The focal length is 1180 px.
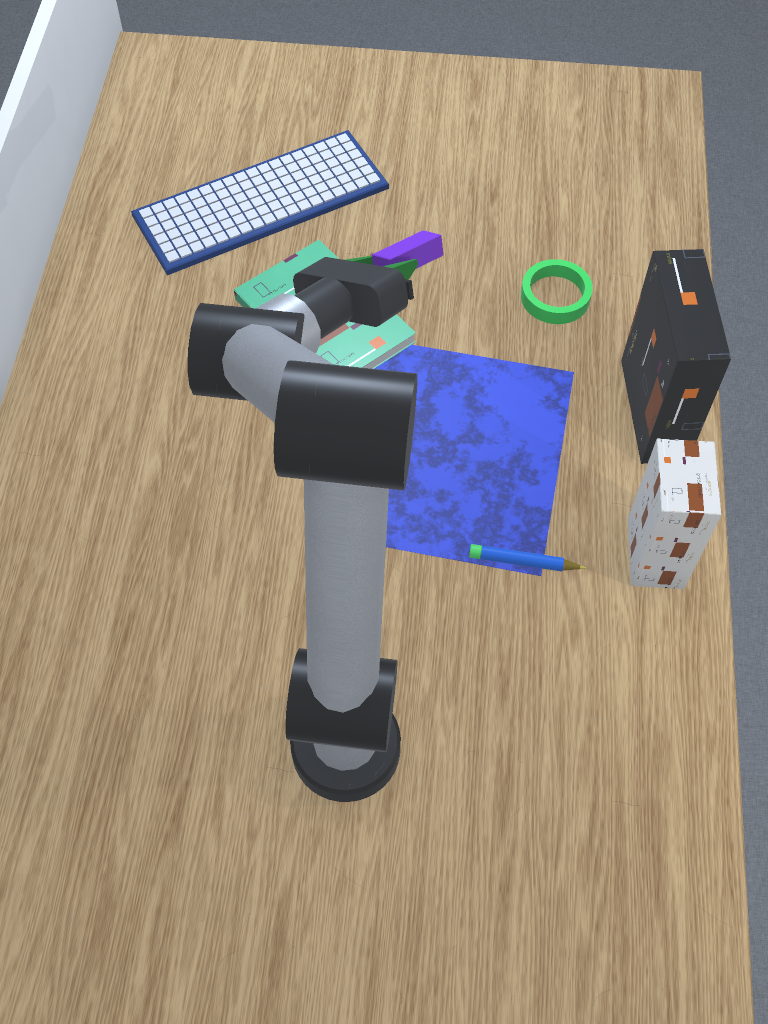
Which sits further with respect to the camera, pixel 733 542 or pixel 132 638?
pixel 733 542

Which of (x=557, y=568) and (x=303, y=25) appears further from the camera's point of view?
(x=303, y=25)

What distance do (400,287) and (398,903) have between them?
25.54 inches

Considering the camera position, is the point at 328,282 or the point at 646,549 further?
the point at 646,549

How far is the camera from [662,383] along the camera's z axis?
140.0 cm

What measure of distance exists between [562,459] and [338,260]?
0.419m

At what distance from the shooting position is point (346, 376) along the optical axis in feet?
2.958

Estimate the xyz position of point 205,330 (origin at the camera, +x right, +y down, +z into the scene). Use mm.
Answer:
(-172, -174, 1135)

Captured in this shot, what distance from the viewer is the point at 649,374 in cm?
145.7

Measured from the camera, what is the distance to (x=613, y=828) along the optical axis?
1283 mm

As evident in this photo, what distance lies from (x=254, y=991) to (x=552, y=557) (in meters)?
0.595

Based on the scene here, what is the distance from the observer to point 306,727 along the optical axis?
1158 millimetres

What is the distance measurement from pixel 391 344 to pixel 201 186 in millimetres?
410

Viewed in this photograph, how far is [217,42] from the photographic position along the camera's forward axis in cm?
192.8

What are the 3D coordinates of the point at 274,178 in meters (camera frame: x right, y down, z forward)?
(-0.162, -0.494, 1.750)

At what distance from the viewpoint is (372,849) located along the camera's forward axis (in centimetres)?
127.0

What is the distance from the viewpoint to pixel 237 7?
3.098 m
